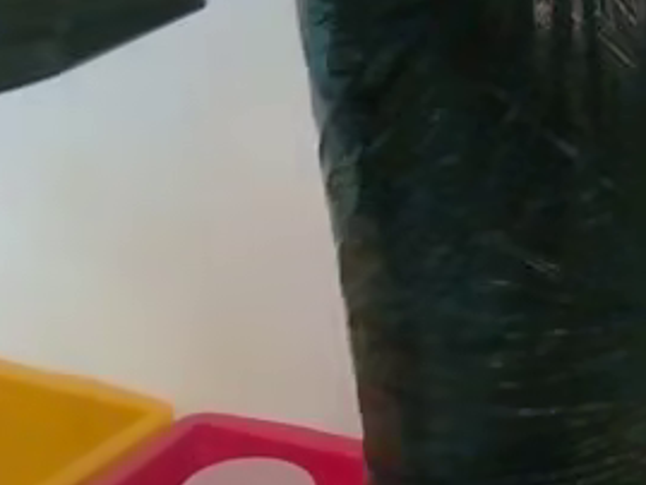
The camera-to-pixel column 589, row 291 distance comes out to 9.8 centimeters.
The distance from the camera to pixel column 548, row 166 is 9.4 centimeters.
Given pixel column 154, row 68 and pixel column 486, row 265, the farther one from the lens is pixel column 154, row 68.
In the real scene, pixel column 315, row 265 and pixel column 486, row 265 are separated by 39.7 centimeters, point to point.
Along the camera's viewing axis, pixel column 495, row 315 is 10.1 centimeters out.
